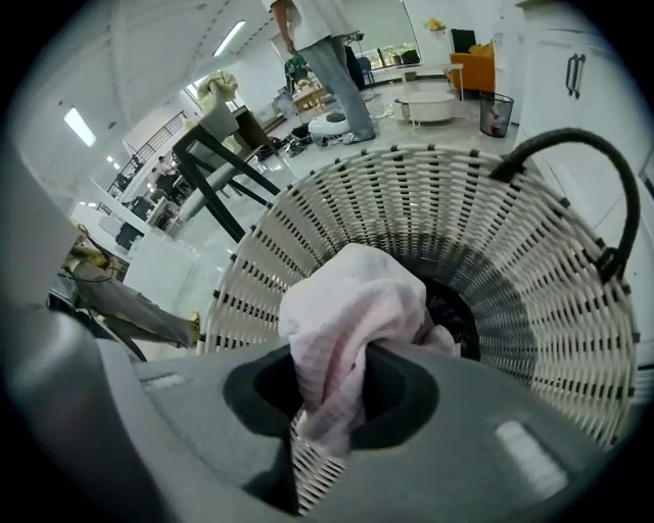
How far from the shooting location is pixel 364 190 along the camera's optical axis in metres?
0.188

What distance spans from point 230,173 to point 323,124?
44.32 inches

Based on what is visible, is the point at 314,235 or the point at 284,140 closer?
the point at 314,235

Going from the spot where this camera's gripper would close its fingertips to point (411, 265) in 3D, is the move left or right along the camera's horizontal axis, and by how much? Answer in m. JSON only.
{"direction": "right", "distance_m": 0.153}

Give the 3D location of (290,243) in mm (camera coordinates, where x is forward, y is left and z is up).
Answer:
(220, 55, 19)

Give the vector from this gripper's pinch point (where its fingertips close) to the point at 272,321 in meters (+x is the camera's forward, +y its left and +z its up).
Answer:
(0.083, 0.068, -0.033)

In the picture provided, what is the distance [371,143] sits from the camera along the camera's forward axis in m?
1.011

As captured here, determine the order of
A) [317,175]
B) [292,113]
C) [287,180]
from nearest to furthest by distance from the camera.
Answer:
[317,175] → [287,180] → [292,113]

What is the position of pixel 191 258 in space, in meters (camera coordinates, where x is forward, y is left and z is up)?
(1.328, 1.454, -0.024)

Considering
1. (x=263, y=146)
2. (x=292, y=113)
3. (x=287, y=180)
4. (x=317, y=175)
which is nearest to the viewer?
(x=317, y=175)

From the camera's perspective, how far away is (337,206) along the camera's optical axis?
0.224 metres

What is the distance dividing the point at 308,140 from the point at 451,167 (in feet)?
6.287

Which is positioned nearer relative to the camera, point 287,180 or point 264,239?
point 264,239

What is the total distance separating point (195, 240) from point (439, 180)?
2.470m

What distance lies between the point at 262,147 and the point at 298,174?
1298 mm

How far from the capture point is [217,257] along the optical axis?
3.792 ft

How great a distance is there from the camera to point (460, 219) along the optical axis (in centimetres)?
15.1

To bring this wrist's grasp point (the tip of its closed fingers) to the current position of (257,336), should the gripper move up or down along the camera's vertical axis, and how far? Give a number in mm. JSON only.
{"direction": "down", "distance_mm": 43}

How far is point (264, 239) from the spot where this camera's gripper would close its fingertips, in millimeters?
142

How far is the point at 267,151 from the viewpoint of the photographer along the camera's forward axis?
198.4 centimetres

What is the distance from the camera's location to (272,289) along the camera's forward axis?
0.197m

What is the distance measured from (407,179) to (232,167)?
65.9cm

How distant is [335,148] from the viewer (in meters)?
1.193

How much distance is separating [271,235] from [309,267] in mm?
81

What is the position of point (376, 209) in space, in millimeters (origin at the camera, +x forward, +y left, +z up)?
(205, -66, 65)

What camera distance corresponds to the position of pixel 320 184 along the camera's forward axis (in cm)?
21.3
